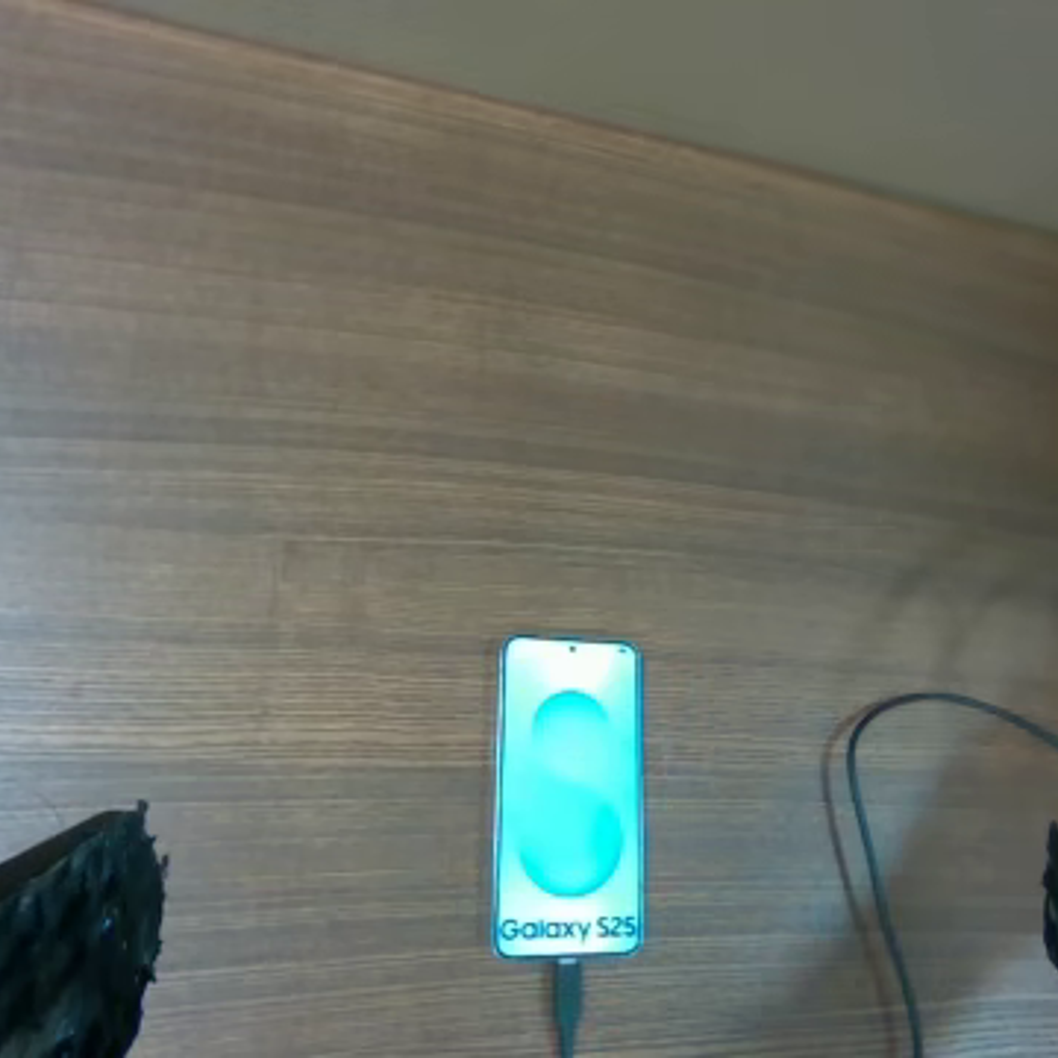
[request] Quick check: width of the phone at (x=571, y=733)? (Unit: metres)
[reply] 0.071 m
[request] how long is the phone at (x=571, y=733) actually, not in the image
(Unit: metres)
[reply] 0.144 m
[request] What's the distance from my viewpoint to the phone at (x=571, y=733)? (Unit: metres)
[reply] 0.460 m
